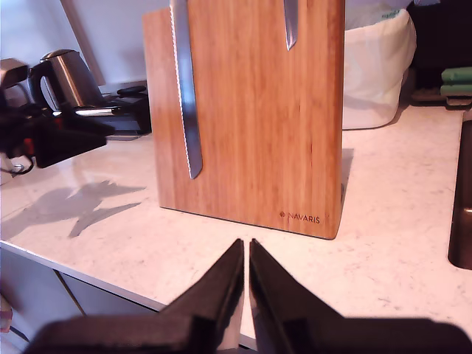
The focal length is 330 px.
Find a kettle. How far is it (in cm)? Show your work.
Position in the image: (71, 85)
Edge pixels: (33, 98), (90, 72)
Size in the image = √((90 − 33)² + (98 − 72)²) = 63 px
True size ≈ 19.0 cm
Depth = focal length × true size ÷ size in the image = 330 × 19.0 ÷ 63 = 99.5 cm
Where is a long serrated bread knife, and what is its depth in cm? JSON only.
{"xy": [184, 60], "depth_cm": 42.7}
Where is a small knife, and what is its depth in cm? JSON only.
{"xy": [290, 18], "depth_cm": 33.9}
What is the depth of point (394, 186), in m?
0.429
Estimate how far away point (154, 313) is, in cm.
34.9
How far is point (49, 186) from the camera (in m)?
0.735
